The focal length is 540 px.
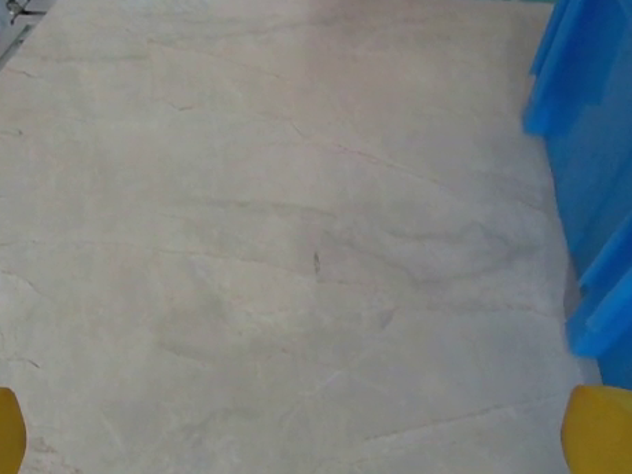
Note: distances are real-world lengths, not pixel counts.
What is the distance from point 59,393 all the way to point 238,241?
101 millimetres

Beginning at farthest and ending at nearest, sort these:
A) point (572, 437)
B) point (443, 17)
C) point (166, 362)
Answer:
point (443, 17) > point (166, 362) > point (572, 437)

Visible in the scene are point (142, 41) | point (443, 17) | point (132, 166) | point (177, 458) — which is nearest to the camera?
point (177, 458)

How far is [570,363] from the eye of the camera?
0.228 meters

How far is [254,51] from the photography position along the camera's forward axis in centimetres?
35.9

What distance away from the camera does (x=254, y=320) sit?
23.5 cm

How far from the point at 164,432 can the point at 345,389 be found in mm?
72

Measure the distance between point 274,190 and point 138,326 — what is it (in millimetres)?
98

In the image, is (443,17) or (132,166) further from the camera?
(443,17)

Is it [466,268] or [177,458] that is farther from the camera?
[466,268]

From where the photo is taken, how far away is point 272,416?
20.9 cm

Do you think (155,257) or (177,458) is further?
(155,257)

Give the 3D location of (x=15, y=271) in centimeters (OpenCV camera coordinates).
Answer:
(-14.0, 1.6, 24.5)

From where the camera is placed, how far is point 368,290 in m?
0.246

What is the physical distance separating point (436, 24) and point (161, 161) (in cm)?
22.4

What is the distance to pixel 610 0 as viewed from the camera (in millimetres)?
225

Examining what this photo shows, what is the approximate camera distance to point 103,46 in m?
0.360

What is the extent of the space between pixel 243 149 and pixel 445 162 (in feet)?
0.367

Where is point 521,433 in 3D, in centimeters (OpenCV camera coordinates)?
(7.7, 7.4, 21.0)

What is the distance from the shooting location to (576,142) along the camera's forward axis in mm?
258

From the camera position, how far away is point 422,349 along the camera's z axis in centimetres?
22.9

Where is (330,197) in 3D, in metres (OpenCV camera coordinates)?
(0.007, -0.021, 0.280)

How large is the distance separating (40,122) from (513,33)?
0.320 metres
